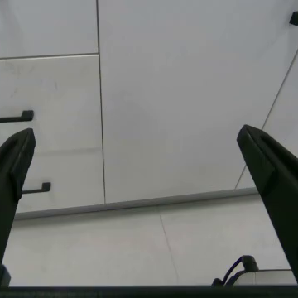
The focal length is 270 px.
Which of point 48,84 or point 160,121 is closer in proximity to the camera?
point 48,84

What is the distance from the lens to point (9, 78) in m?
0.460

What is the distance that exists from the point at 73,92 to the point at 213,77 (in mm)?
283

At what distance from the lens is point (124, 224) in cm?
82.0

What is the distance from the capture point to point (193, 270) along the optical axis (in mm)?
749

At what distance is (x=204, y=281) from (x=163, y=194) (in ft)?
0.831

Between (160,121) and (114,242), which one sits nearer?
(160,121)

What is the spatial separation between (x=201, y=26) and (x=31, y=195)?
54.1 cm

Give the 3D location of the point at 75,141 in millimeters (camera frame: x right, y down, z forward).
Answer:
(-163, -17, 584)

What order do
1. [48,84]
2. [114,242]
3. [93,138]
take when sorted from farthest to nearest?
[114,242], [93,138], [48,84]

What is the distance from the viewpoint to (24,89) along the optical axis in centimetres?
48.1

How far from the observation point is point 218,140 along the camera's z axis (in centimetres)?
68.8

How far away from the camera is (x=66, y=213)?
808 millimetres

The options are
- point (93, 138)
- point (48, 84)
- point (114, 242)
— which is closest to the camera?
point (48, 84)

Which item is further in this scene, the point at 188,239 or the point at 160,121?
the point at 188,239

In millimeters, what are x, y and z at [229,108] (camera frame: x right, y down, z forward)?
(178, -90, 629)

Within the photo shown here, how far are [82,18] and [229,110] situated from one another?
1.221 ft

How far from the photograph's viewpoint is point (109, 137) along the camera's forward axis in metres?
0.598

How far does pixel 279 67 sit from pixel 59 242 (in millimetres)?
705

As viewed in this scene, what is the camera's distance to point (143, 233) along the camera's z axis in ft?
2.641

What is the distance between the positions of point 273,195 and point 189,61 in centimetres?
46.2

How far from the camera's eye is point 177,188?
0.772 m

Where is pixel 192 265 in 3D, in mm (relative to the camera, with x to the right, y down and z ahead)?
(118, 323, 758)
